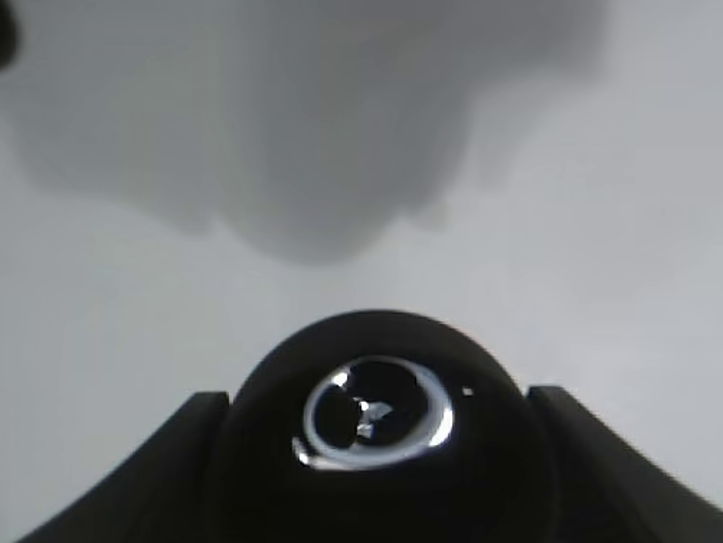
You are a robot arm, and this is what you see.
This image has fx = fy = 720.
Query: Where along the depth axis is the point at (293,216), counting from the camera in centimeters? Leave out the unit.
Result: 24
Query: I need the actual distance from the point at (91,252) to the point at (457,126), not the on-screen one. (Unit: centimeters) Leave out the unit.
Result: 13
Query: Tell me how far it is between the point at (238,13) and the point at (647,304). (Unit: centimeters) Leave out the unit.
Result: 17
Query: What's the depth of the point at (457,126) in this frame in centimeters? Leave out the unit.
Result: 24
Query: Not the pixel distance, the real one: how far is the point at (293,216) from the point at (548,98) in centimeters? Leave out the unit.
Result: 9
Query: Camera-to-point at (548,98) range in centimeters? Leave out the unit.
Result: 24
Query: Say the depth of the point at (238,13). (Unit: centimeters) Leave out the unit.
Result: 22
